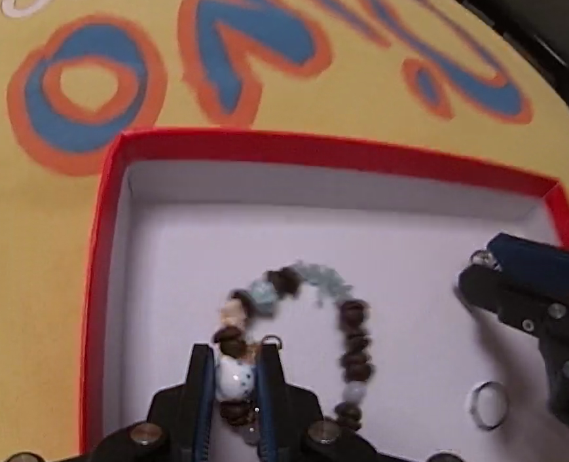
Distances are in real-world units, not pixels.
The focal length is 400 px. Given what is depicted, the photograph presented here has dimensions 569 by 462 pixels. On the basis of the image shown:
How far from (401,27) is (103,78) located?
211 mm

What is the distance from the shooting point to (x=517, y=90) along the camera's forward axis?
276 millimetres

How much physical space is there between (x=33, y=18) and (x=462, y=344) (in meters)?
0.295

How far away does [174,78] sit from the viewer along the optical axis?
0.183 metres

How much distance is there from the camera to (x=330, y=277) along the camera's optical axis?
151 millimetres

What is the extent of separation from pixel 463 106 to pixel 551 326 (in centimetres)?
16.0

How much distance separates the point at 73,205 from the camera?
0.448 feet

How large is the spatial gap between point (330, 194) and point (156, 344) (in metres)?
0.087

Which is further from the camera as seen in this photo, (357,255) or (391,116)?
(391,116)

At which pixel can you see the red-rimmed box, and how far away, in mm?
(93,294), 97 mm

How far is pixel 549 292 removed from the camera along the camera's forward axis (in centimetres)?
12.4

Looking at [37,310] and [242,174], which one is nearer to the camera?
[37,310]

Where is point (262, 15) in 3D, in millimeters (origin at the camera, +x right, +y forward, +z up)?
(-10, 223, 133)

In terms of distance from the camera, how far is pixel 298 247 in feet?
0.506

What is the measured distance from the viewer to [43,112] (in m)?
0.154

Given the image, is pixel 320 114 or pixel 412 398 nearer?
pixel 412 398

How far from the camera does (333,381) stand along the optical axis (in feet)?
0.434

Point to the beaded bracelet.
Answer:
[356,339]

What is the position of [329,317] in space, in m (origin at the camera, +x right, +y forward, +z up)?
(0.016, 0.143, -0.031)
